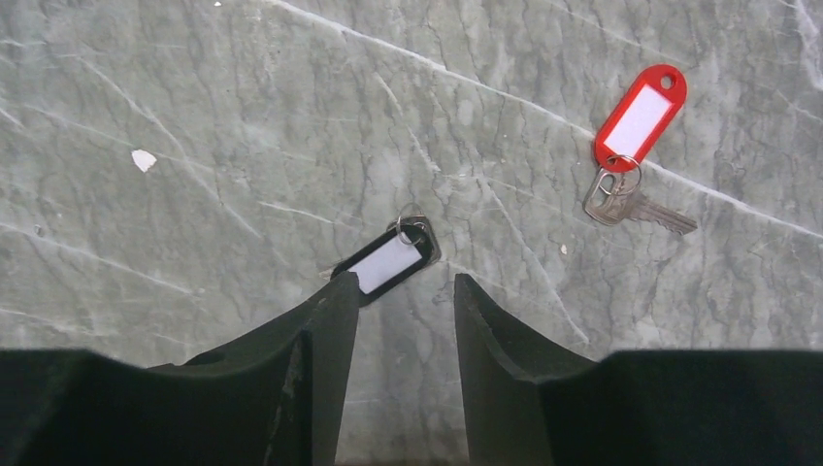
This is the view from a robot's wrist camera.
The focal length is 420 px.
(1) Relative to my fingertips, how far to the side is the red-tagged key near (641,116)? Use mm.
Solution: I'd say 98 millimetres right.
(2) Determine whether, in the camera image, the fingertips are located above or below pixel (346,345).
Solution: The fingertips appear above pixel (346,345) in the camera image.
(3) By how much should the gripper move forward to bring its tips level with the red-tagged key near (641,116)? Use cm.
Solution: 6.7 centimetres forward.
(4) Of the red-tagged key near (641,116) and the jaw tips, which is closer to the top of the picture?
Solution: The red-tagged key near (641,116) is nearer the top of the picture than the jaw tips.
